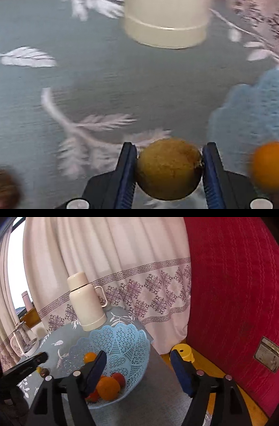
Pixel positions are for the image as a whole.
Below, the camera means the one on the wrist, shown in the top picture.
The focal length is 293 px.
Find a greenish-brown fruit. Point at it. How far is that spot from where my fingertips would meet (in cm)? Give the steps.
Where the fingertips would meet: pixel (166, 154), depth ≈ 13.1 cm
Greenish-brown fruit: pixel (169, 169), depth ≈ 10.7 cm
Forward = object depth - fingertip depth = 10.7 - 13.1 = -2.4 cm
Right of the fingertips ≈ 0.1 cm
Down from the fingertips ≈ 0.0 cm
Straight-line distance = √(forward² + right² + down²) = √((-2.4)² + 0.1² + 0.0²) = 2.4 cm
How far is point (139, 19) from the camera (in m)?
0.368
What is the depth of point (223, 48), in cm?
37.9
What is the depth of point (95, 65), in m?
0.327
